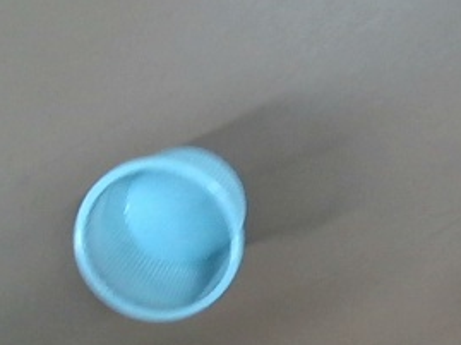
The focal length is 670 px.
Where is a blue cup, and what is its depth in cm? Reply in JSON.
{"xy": [158, 236], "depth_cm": 45.0}
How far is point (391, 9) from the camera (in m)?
0.43
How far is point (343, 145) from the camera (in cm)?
44.9
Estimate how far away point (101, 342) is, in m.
0.47
